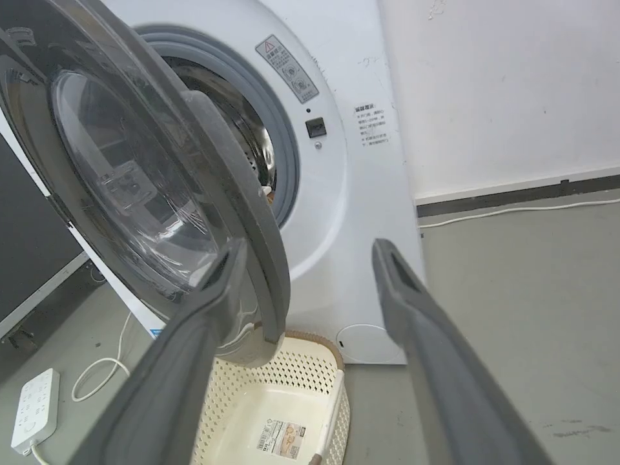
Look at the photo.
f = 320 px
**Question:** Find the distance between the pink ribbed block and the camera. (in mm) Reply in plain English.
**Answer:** I can't tell, because I don't see any pink ribbed block.

**Question:** What's the range from the camera to the surface at (80, 337) in mm? Reply in plain English.
**Answer:** It's roughly 1042 millimeters from the lens.

**Question:** Depth estimate for the grey gasket, please. (in mm) Reply in plain English.
**Answer:** Roughly 406 millimeters from the viewpoint.

